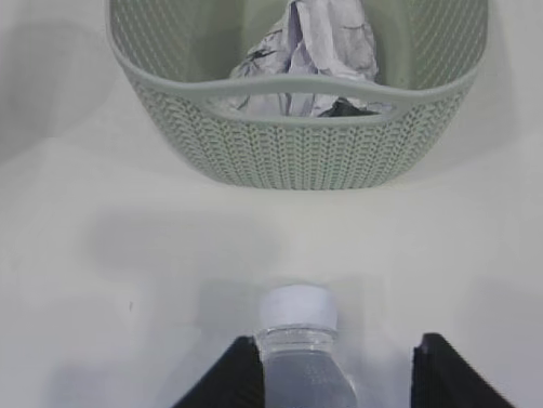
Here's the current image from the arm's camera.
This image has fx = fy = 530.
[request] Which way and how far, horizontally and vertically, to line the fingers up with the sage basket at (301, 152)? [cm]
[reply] Left 1.2 centimeters; up 1.4 centimeters.
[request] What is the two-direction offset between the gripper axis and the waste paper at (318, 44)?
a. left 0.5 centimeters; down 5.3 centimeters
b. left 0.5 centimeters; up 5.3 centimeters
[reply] b
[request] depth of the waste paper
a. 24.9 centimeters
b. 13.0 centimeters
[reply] a
